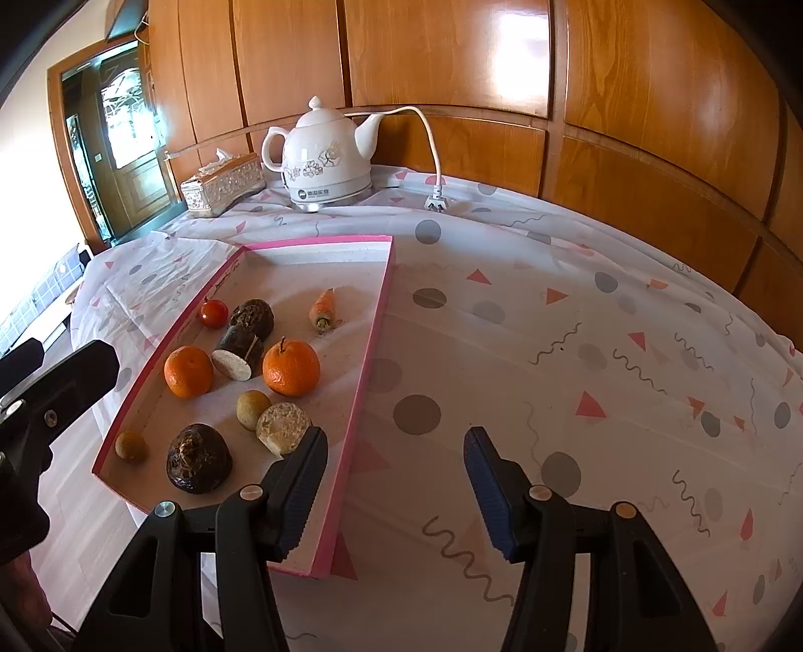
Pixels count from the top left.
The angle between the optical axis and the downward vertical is 47 degrees.
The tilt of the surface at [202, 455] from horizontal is 23 degrees.
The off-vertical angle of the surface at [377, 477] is 90 degrees.
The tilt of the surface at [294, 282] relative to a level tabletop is 3 degrees.
